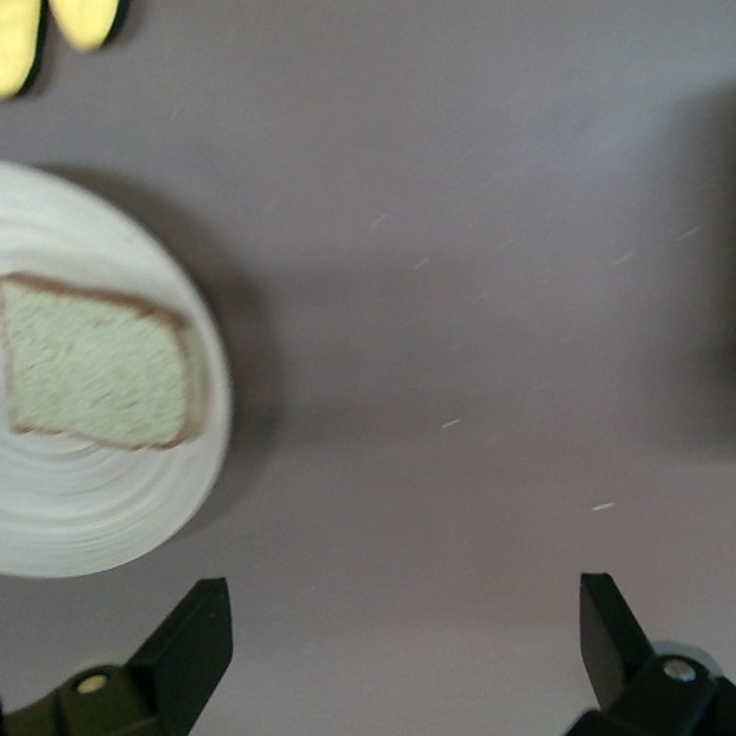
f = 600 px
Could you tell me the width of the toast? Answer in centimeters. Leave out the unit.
14.1

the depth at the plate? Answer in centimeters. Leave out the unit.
46.5

